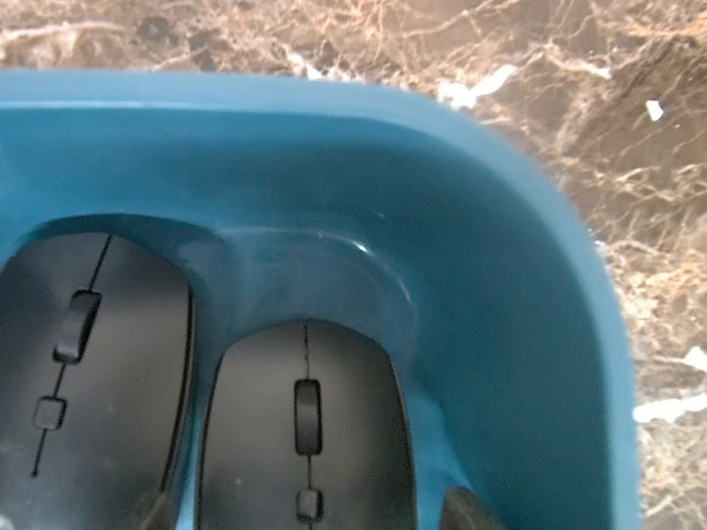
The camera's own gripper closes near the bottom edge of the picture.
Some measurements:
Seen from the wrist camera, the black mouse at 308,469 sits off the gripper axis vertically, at 8 mm up.
